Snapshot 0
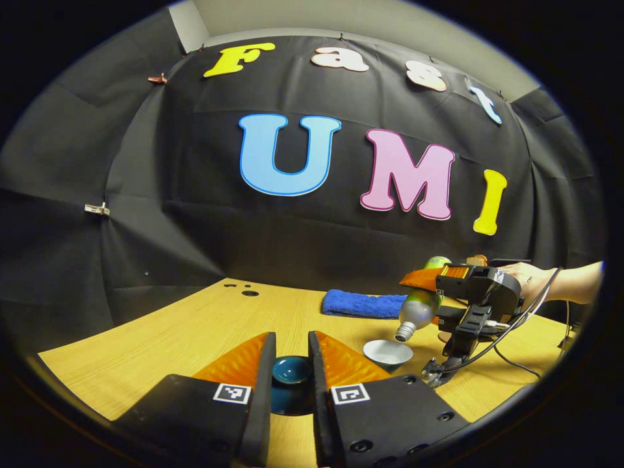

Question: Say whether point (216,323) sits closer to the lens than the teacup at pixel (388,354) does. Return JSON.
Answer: {"estimate": false}

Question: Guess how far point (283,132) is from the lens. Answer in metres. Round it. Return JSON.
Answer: {"estimate_m": 0.63}

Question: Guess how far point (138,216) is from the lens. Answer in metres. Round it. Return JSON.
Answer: {"estimate_m": 0.51}

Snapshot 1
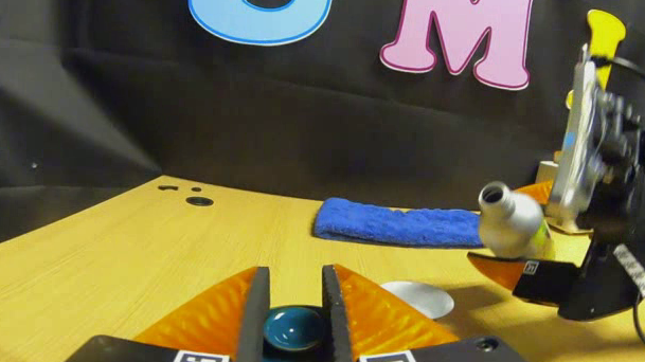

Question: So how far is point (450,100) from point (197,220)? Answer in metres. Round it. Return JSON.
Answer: {"estimate_m": 0.58}

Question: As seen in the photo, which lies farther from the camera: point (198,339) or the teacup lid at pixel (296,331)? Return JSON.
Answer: {"estimate": "teacup lid at pixel (296,331)"}

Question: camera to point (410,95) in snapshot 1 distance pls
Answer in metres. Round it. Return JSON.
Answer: {"estimate_m": 0.69}

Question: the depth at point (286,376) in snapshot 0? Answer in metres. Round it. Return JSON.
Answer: {"estimate_m": 0.10}

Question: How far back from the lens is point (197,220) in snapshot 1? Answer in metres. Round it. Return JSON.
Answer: {"estimate_m": 0.57}

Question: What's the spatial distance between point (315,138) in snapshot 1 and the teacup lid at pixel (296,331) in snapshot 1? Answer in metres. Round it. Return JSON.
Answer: {"estimate_m": 0.62}

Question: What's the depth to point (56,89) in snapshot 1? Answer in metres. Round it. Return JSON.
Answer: {"estimate_m": 0.53}

